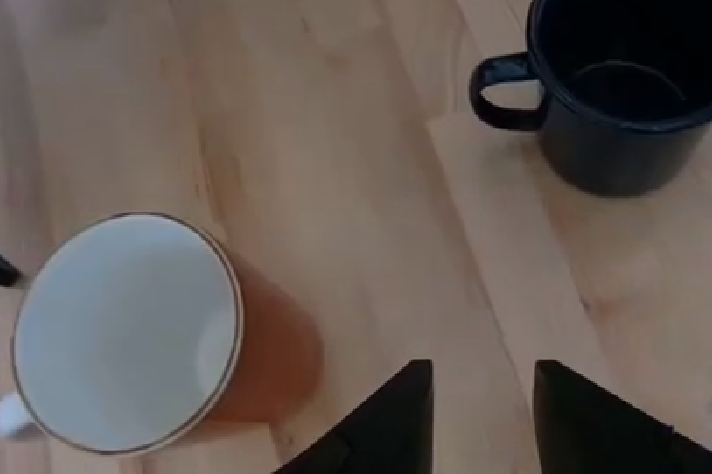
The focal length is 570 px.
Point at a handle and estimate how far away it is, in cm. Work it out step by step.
Pixel: (14, 427)
Edge pixels: (0, 400), (21, 438)
Size in pixels = √((21 − 0)² + (438 − 400)²) = 43 px
Actual size ≈ 1.8 cm
Distance from the camera = focal length × actual size ÷ size in pixels = 570 × 1.8 ÷ 43 = 23.9 cm
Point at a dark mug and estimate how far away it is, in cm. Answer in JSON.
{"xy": [649, 42], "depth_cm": 31.0}
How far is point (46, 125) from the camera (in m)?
0.38
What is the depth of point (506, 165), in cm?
33.0
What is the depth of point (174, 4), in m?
0.39
